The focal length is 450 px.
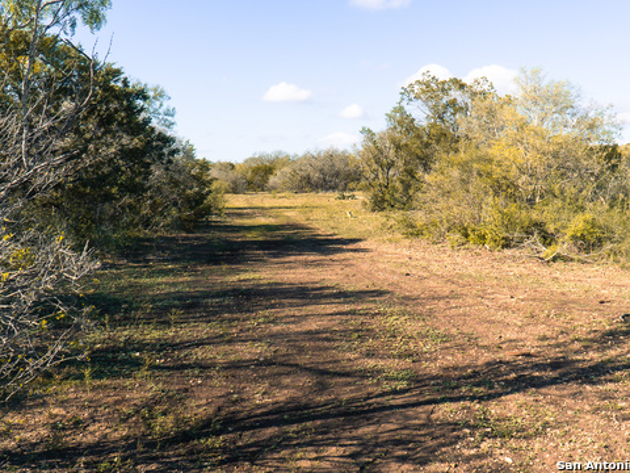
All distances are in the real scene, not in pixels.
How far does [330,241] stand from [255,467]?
15430 millimetres

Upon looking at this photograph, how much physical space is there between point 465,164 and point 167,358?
1161 cm

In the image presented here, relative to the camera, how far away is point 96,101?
12.7 meters

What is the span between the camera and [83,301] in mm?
8972

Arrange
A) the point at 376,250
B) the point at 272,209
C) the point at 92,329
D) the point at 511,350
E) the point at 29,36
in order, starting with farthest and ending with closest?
1. the point at 272,209
2. the point at 376,250
3. the point at 29,36
4. the point at 92,329
5. the point at 511,350

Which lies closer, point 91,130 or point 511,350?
point 511,350

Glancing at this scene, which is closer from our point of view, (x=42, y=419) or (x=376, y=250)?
(x=42, y=419)

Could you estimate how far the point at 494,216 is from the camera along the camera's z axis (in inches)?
531

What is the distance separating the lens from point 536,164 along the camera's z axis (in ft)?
43.2

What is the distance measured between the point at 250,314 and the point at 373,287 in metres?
3.23

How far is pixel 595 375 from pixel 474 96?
21273 millimetres

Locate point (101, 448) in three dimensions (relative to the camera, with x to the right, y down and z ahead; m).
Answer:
(-1.90, 1.90, 4.22)

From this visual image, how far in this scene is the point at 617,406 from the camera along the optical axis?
14.5 ft

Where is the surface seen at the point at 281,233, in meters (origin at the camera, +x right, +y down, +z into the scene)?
(-1.60, -0.16, 22.40)

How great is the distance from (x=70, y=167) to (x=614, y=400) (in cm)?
1135

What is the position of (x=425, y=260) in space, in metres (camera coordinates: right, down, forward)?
(3.39, 0.74, 13.52)

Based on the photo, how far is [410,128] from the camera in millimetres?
24903

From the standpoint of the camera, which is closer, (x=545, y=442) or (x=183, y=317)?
(x=545, y=442)

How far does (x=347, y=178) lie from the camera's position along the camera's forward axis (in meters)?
58.1

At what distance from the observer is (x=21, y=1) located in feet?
36.8

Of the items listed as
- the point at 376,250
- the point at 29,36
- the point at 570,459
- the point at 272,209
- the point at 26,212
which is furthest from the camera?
the point at 272,209

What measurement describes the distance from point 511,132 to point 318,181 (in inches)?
1827

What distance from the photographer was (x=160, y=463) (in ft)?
13.0
